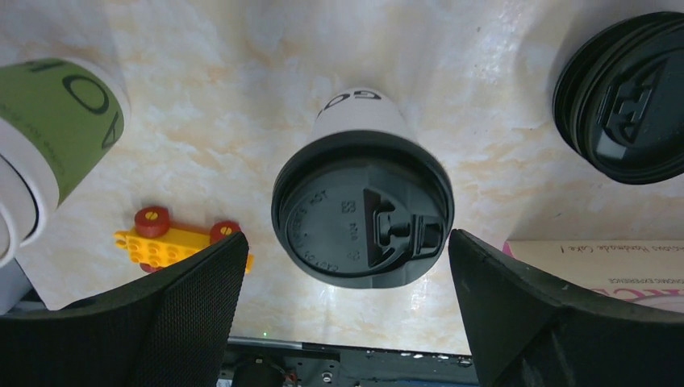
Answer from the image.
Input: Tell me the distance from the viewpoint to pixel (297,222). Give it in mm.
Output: 161 mm
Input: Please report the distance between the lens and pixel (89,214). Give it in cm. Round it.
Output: 32 cm
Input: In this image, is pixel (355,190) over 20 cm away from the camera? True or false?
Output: False
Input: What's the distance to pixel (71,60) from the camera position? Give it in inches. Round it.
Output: 9 in
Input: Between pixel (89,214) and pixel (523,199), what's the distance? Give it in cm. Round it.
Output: 39 cm
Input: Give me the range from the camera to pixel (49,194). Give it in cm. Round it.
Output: 18 cm
